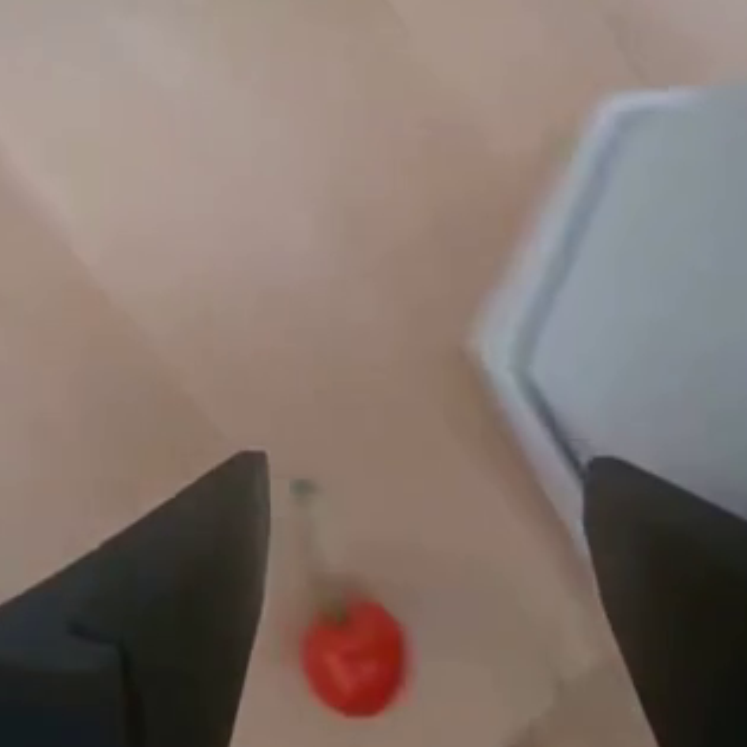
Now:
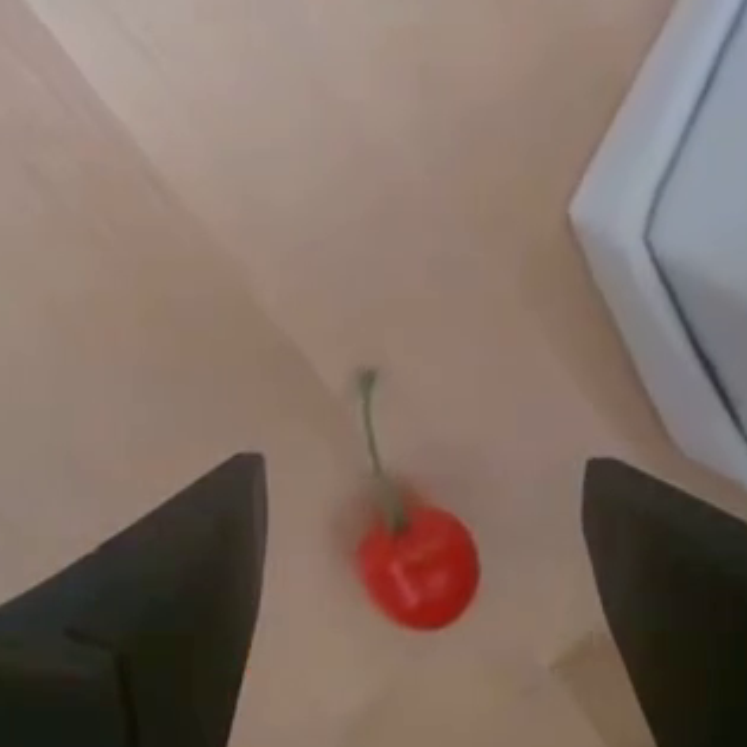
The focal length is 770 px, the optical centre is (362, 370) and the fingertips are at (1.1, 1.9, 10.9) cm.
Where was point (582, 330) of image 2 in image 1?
[492, 441]
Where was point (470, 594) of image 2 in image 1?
[400, 681]
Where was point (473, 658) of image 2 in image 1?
[405, 745]
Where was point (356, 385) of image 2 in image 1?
[296, 492]
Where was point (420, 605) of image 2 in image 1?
[354, 693]
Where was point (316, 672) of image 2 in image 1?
out of view
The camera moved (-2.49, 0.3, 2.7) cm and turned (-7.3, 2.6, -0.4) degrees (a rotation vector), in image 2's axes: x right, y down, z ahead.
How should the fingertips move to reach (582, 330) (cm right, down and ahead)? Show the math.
Same point in image 1: (492, 441)
Lens distortion: small
With the camera's turn undone = (492, 441) rotated by (7.3, -2.6, 0.4) degrees = (456, 343)
Parallax in x = 456 - 582 = -126 px
Pixels from centre = 456 - 362 = 94 px
Depth = (focal length * move right - pixels from centre * move ahead) / parallax = (770 * (-2.49) - 94 * 2.7) / (-126) = (-1917.3 - 253.8) / (-126) = -2171.1 / (-126) = 17.2 cm
Right of the camera = (x - centre x) * depth / focal length = (582 - 362) * 17.2 / 770 = 4.9 cm
Down from the camera = (y - centre y) * depth / focal length = (330 - 370) * 17.2 / 770 = -0.9 cm
Offset = (right, down, depth) - fingertips = (4.9, -0.9, 17.2) - (1.1, 1.9, 10.9) = (3.8, -2.8, 6.3) cm
Between the fingers? no
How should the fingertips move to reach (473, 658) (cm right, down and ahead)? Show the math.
Same point in image 1: (405, 745)
Lens distortion: small
With the camera's turn undone = (405, 745) rotated by (7.3, -2.6, 0.4) degrees = (367, 630)
Parallax in x = 367 - 473 = -106 px
Pixels from centre = 367 - 362 = 5 px
Depth = (focal length * move right - pixels from centre * move ahead) / parallax = (770 * (-2.49) - 5 * 2.7) / (-106) = (-1917.3 - 13.5) / (-106) = -1930.8 / (-106) = 18.2 cm
Right of the camera = (x - centre x) * depth / focal length = (473 - 362) * 18.2 / 770 = 2.6 cm
Down from the camera = (y - centre y) * depth / focal length = (658 - 370) * 18.2 / 770 = 6.8 cm
Offset = (right, down, depth) - fingertips = (2.6, 6.8, 18.2) - (1.1, 1.9, 10.9) = (1.5, 4.9, 7.3) cm
Between the fingers? no
